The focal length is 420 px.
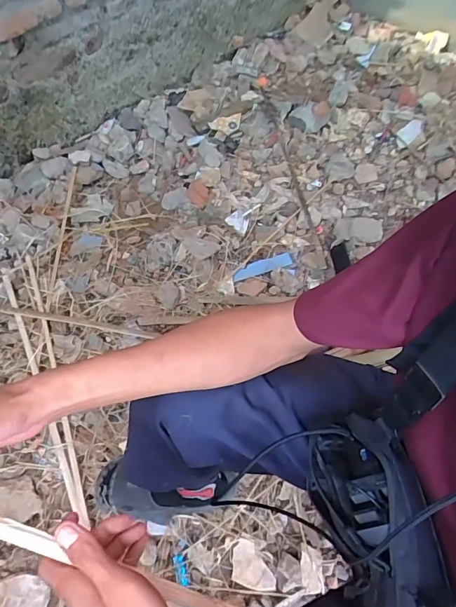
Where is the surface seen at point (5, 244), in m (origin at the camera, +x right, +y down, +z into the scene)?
(-0.691, -0.184, 1.314)

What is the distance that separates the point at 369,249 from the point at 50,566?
120.3cm

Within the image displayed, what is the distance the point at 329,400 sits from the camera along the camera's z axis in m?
0.56

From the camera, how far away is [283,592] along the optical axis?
2.820ft

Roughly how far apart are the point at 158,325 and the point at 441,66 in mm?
1712

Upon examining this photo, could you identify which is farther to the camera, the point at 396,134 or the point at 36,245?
the point at 396,134

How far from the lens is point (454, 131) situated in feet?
5.26

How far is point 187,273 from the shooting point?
1252 millimetres

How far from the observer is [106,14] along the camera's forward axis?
1.41m

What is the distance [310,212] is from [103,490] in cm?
99.5

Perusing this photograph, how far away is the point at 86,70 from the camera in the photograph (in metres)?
1.45

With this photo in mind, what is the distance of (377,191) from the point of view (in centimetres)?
145.7

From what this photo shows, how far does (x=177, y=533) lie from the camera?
909 mm

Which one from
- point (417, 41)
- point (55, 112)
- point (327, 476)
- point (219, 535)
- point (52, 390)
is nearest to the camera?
point (52, 390)

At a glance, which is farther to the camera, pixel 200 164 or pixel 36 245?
pixel 200 164

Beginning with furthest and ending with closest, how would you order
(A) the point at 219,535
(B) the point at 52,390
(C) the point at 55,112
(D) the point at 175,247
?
(C) the point at 55,112 → (D) the point at 175,247 → (A) the point at 219,535 → (B) the point at 52,390

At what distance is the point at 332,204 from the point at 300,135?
351mm

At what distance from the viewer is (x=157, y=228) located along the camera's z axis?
4.472 ft

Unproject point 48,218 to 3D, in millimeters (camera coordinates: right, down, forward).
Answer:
(-580, -276, 1371)

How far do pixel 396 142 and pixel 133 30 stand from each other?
103.2 cm

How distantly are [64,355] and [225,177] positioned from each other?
2.669ft

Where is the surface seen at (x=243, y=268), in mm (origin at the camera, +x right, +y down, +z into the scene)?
(47, -103, 1261)

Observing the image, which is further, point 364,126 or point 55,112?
point 364,126
